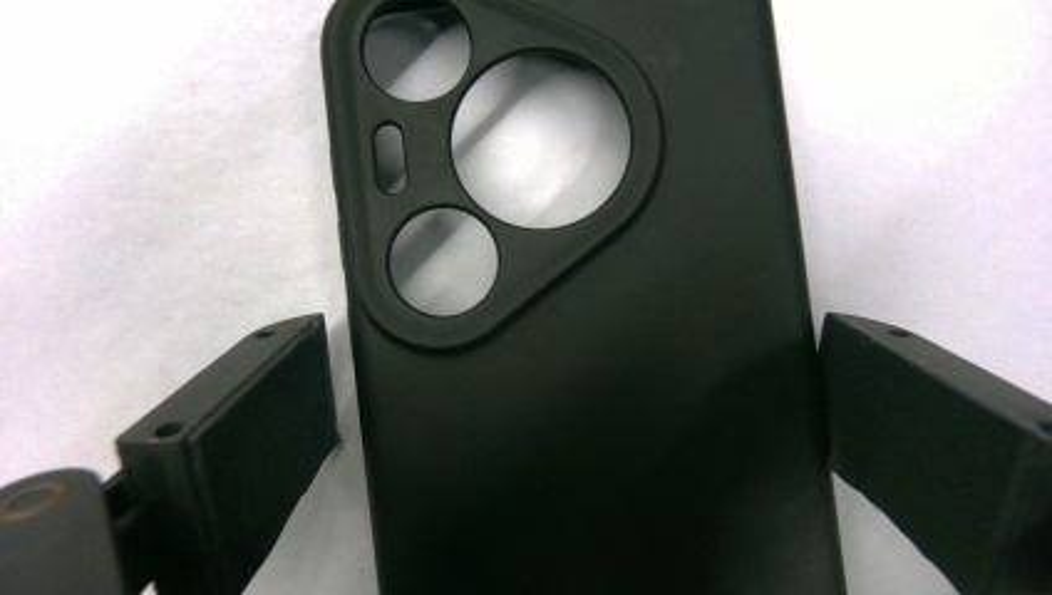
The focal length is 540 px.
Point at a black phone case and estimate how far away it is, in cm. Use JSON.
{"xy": [594, 432], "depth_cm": 8.2}
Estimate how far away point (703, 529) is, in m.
0.08
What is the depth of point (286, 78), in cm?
9.9
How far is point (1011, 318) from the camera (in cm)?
9.6
